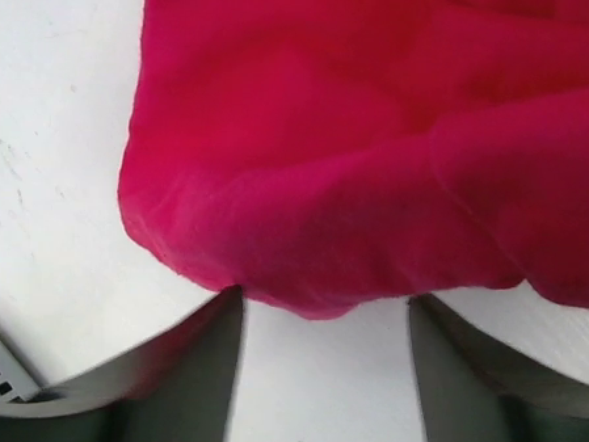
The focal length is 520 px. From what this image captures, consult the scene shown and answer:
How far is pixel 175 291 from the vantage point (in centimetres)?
21.9

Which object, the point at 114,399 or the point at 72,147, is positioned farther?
the point at 72,147

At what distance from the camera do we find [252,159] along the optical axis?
0.136m

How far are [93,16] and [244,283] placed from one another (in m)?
0.119

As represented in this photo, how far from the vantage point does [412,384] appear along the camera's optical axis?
174 mm

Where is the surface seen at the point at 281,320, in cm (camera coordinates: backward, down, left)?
(-19.4, 3.8, 0.5)

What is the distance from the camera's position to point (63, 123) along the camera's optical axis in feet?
0.717

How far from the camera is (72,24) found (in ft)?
0.645

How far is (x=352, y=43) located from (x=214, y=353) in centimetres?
8.1

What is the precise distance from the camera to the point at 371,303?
0.560 feet

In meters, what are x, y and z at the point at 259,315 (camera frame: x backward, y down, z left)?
(-0.199, 0.036, 0.013)

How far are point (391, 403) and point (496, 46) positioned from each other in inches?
4.93

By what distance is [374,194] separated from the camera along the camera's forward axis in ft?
0.279

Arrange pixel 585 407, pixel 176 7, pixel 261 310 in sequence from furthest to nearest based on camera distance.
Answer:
pixel 261 310 > pixel 176 7 > pixel 585 407

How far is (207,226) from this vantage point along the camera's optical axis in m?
0.127

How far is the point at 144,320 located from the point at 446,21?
0.181 metres

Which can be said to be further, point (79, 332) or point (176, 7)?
point (79, 332)
